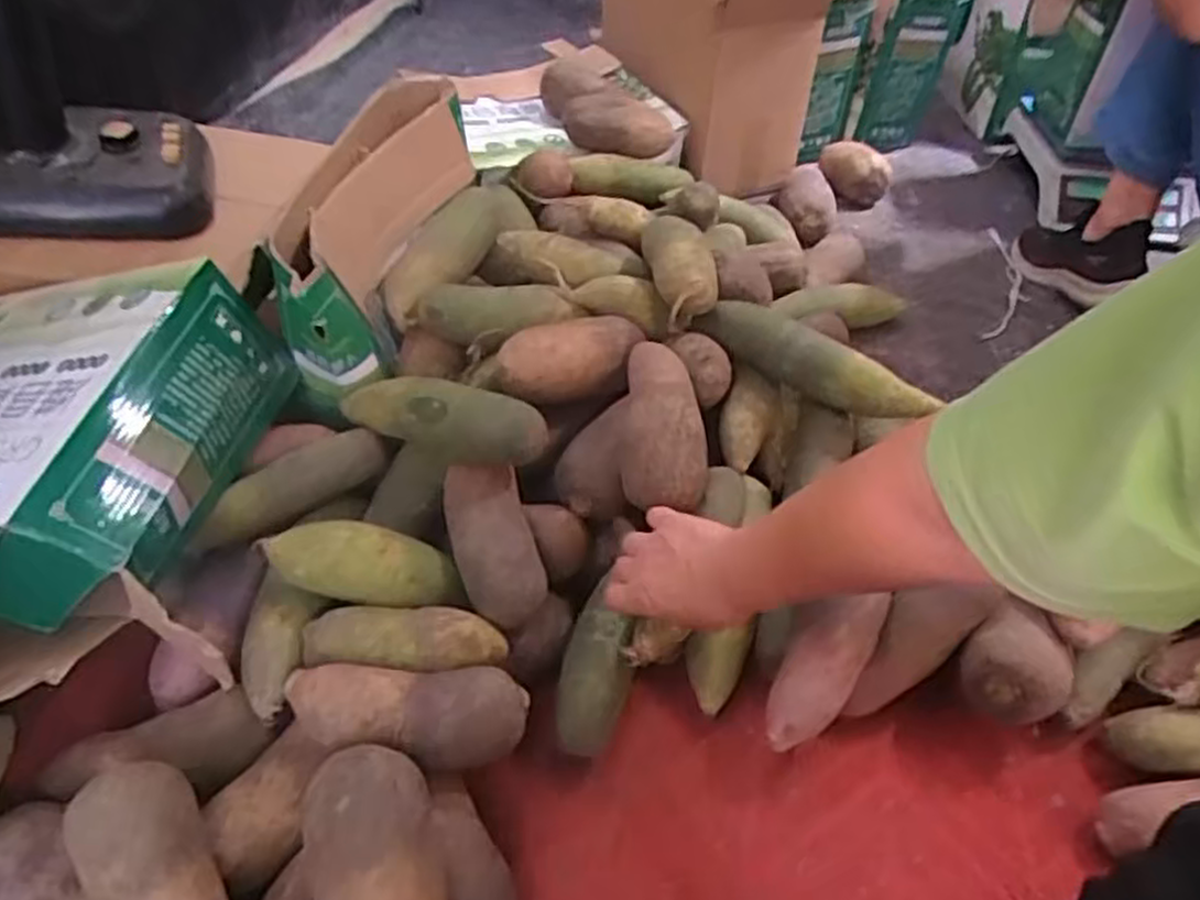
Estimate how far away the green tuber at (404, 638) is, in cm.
62.3
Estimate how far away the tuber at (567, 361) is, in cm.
75.7
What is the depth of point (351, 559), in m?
0.623
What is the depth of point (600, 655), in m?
0.653
